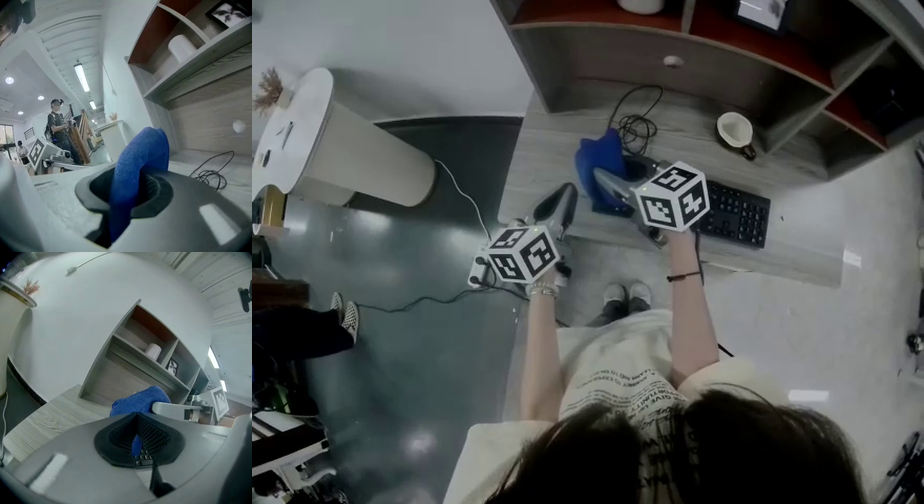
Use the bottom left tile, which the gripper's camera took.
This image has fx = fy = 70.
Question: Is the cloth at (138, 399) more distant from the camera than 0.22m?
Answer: nope

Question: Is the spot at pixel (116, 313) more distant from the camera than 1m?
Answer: nope

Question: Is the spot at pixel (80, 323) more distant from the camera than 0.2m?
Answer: yep

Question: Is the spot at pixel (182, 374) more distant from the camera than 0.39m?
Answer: yep

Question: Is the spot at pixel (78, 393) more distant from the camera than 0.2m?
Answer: yep

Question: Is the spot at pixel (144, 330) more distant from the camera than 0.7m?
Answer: nope

